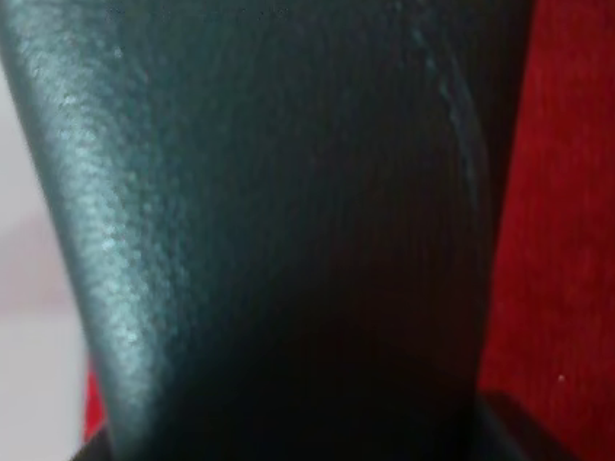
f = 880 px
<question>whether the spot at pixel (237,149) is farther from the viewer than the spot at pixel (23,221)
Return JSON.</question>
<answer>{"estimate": false}</answer>
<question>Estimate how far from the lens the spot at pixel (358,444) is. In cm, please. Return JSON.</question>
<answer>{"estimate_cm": 9.7}</answer>
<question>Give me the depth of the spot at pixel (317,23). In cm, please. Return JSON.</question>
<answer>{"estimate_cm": 8.6}</answer>
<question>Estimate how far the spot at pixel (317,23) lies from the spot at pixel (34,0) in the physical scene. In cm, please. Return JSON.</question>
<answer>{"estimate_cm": 2.7}</answer>
